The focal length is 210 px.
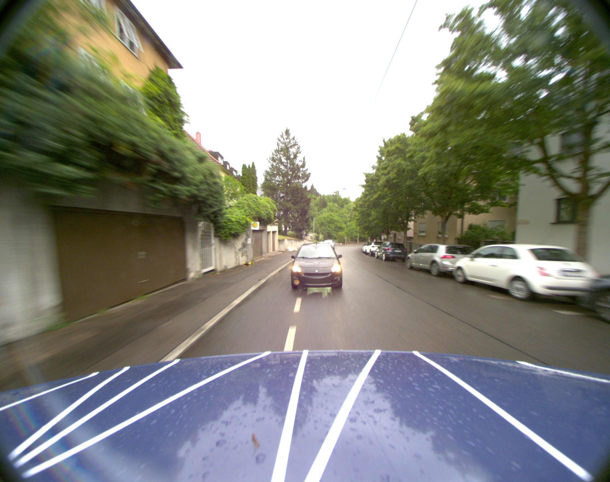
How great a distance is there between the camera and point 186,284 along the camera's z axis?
7.26 meters

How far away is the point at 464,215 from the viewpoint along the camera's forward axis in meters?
15.3

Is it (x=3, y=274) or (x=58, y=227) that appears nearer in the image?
(x=3, y=274)

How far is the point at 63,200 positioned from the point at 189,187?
2.39 meters

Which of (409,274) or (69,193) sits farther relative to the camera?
(409,274)

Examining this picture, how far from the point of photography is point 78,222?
3998mm

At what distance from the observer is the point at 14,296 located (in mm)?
3080

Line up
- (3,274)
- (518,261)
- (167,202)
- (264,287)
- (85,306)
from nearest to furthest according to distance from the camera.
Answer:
(3,274)
(85,306)
(167,202)
(518,261)
(264,287)

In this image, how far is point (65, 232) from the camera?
12.4ft

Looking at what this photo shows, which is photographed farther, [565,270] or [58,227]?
[565,270]

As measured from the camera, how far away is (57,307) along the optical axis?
3669 millimetres

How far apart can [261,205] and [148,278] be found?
969 cm

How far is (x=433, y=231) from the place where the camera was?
22403 mm

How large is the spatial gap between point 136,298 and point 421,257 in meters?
11.2

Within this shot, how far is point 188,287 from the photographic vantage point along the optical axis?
287 inches

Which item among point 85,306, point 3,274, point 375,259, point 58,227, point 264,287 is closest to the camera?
point 3,274

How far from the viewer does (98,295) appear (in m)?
4.33

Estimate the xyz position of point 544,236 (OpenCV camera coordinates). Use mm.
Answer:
(11910, -321, 10716)

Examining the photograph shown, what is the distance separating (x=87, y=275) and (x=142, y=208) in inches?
76.4

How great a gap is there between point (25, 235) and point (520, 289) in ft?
33.1

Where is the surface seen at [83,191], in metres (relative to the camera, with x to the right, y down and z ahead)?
(-3.71, -0.86, 3.57)

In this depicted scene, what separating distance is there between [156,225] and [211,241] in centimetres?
331

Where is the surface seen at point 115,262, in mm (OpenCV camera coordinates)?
(-4221, 420, 4733)
